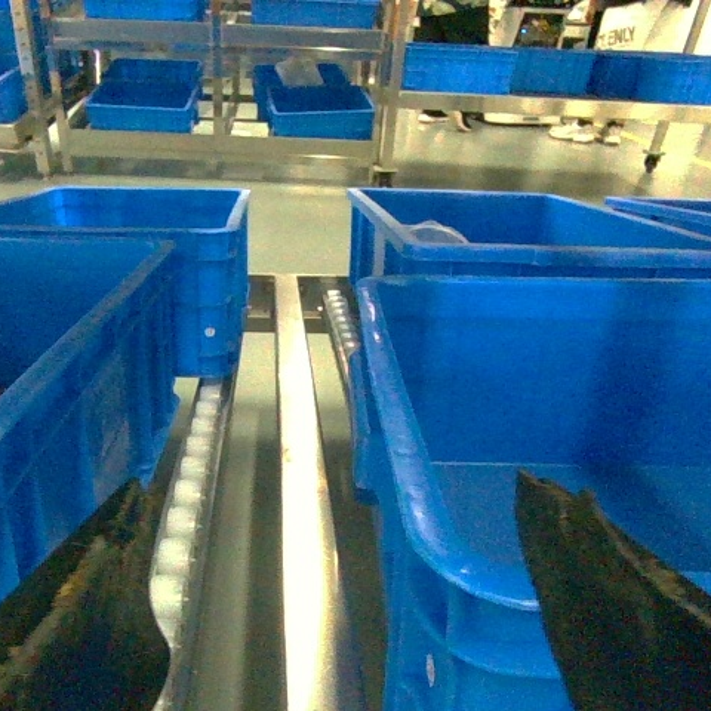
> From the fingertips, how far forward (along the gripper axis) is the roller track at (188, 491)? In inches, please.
11.2 in.
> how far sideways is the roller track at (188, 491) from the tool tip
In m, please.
0.087 m left.
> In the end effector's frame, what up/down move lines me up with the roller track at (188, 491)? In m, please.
0.254 m down.
